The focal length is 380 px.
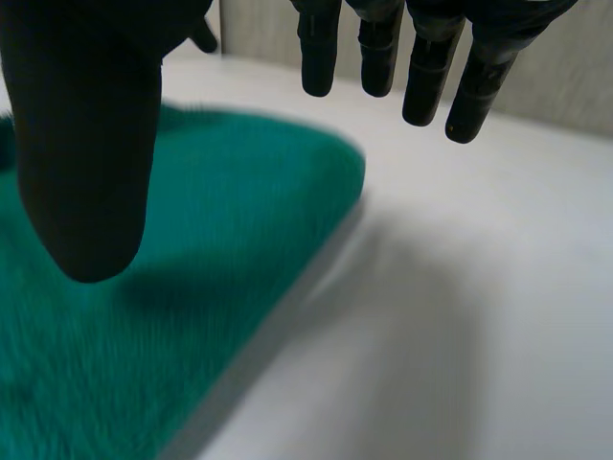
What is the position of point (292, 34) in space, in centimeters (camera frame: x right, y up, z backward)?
(-2.1, 37.8, -73.6)

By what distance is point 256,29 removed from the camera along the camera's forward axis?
79.0 centimetres

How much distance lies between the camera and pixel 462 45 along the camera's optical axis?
556 mm

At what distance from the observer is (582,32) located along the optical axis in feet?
1.53

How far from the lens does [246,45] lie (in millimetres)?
821

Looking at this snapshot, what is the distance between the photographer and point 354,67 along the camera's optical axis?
2.221ft

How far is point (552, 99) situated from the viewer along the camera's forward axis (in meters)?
0.51

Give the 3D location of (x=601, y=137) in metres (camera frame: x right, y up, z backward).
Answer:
(0.388, 0.116, -0.484)

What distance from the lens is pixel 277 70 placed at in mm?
790

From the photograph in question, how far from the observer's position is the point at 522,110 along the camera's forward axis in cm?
53.4

